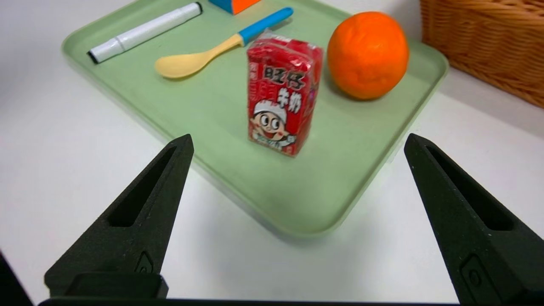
Which lies at a shorter distance from the camera: the surface at (227, 109) or the surface at (245, 276)?
Answer:
The surface at (245, 276)
Which lies at a shorter distance from the camera: the surface at (343, 60) or the surface at (141, 66)?
Answer:
The surface at (343, 60)
Which lies at a shorter distance from the camera: the surface at (86, 88) or the surface at (383, 279)?
Answer:
The surface at (383, 279)
How much is the distance from the surface at (141, 66) to the surface at (227, 109)? Report lengths in inches. No need to be exact.
Answer:
5 inches
How far back from the lens is the surface at (282, 205)? Report lengths in inches. No need to be exact.
Answer:
9 inches
